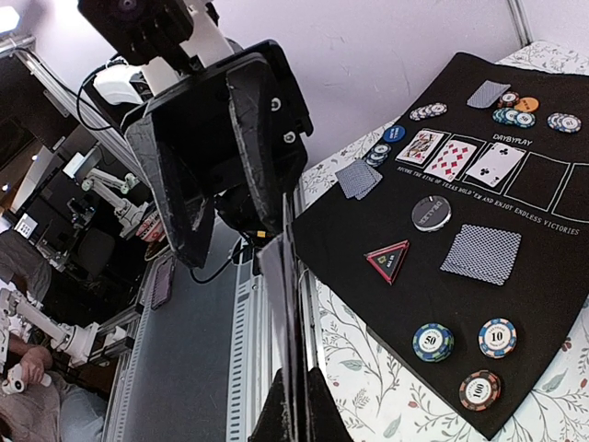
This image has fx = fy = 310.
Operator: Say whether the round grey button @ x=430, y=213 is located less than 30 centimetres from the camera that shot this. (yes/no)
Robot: no
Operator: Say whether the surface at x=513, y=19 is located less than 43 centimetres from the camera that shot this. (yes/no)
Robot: no
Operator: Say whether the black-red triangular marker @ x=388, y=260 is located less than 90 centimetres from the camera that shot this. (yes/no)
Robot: yes
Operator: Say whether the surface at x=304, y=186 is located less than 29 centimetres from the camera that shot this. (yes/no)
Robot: no
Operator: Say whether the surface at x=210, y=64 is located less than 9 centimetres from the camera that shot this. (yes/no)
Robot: no
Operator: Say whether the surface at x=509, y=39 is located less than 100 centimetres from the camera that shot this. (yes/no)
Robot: yes
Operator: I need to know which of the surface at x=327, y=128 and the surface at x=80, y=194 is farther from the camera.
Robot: the surface at x=80, y=194
